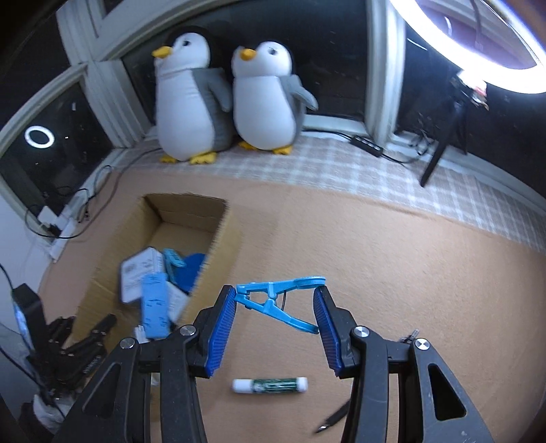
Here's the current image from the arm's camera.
Find the distance between the spot at pixel (382, 137) and the camera. Roughly is fine. Say it as you would aloud.
Answer: thirty-three centimetres
Along the camera's depth axis, how much farther is the spot at pixel (449, 173) than the spot at pixel (297, 260)? Roughly is fine. Say it as you would aloud.
Answer: five centimetres
What's the spatial distance between the spot at pixel (382, 137) and the spot at pixel (449, 173)? Roughly is fine. Say it as you would aloud.
Answer: sixteen centimetres
Which one is farther, camera-wise: the spot at pixel (292, 411) or the spot at pixel (293, 208)?
Answer: the spot at pixel (293, 208)
